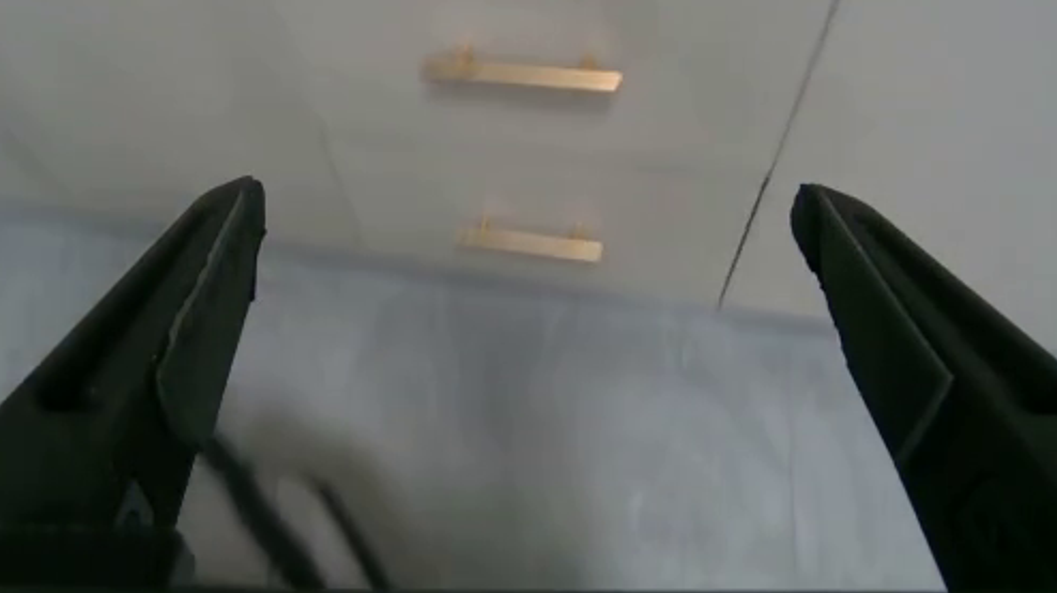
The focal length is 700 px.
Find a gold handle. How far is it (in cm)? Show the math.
Position in the image: (450, 69)
Opposite edges: (424, 63), (621, 76)
Size in the image = √((621 - 424)² + (76 - 63)²) = 197 px
True size ≈ 15.4 cm
Distance from the camera = focal length × true size / size in the image = 700 × 15.4 / 197 = 54.7 cm
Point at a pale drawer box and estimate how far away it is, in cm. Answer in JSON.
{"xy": [692, 5], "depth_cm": 46.7}
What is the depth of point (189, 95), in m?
0.646
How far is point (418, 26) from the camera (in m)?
0.526
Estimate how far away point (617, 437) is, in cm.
76.4
